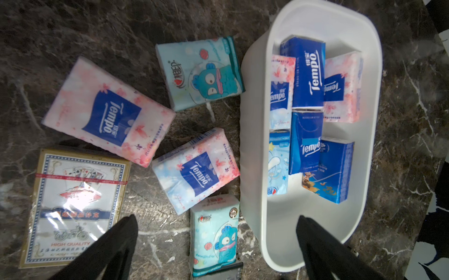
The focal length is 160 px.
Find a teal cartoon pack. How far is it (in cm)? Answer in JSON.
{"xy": [198, 64], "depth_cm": 13.8}
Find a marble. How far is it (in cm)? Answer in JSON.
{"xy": [113, 31], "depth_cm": 13.5}
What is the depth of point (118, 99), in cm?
11.8
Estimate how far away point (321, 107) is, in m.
0.197
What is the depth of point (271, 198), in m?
0.227
